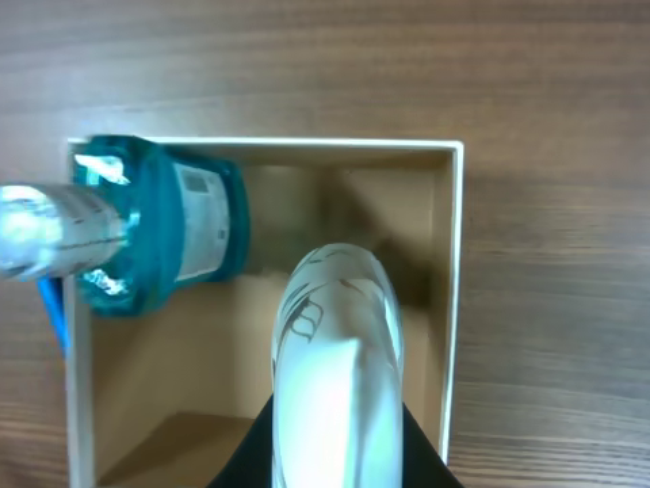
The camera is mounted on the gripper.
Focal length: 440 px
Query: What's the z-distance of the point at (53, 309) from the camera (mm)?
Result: Around 321 mm
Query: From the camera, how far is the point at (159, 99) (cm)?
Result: Around 31.2 cm
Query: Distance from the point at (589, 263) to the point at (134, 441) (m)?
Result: Around 0.308 m
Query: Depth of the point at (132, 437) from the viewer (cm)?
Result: Around 27.2 cm
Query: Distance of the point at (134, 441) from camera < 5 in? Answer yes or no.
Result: No
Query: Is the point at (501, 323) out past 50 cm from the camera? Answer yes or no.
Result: No
